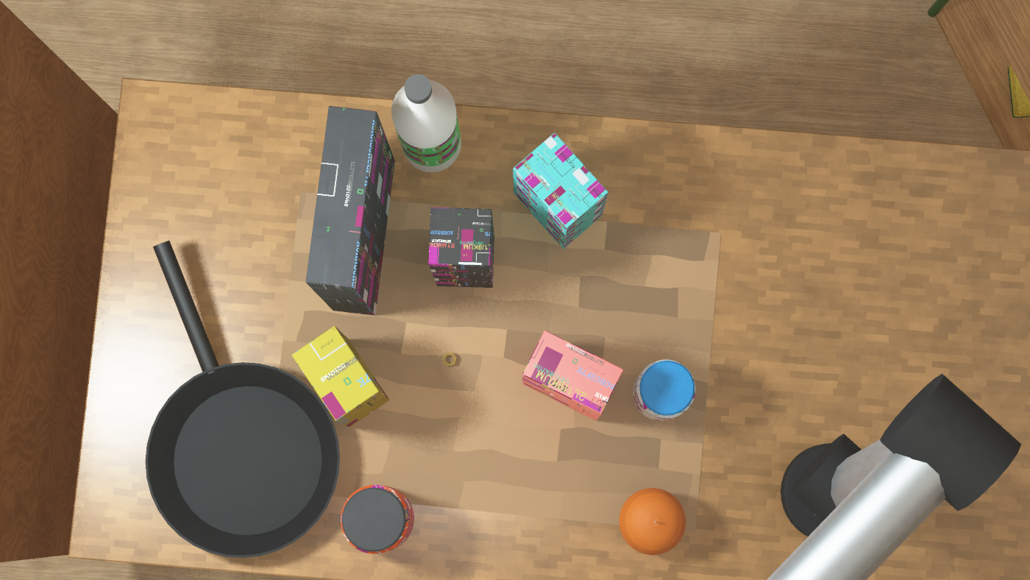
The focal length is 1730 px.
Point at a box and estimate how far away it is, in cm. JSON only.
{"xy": [340, 377], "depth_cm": 201.8}
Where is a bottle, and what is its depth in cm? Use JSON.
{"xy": [427, 124], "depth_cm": 200.4}
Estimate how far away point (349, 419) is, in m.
2.09
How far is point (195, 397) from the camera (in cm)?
216.5
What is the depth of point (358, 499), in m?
2.04
